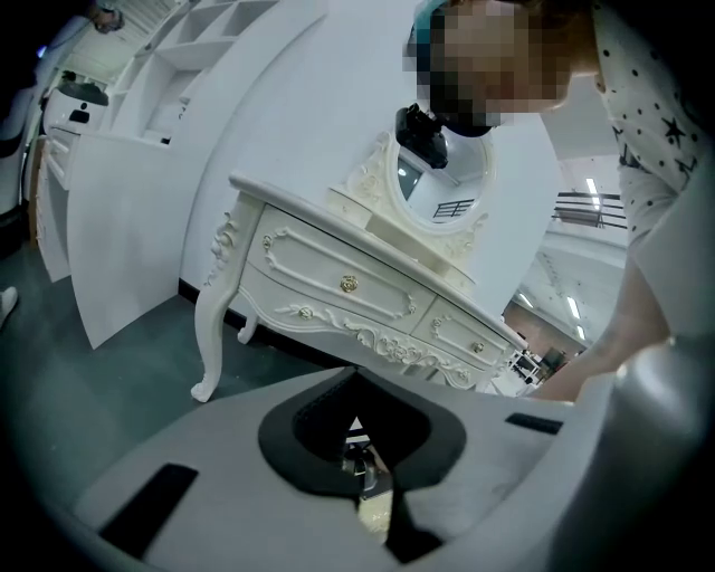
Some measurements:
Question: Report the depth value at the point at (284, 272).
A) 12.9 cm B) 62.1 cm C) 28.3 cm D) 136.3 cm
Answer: C

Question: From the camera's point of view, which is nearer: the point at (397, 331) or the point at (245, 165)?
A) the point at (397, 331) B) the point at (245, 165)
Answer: A

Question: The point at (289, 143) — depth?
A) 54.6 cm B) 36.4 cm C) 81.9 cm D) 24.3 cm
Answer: A

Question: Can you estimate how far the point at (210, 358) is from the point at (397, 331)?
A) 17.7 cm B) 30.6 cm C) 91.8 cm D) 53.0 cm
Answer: D

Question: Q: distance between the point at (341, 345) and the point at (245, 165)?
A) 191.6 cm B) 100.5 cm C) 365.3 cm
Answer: B

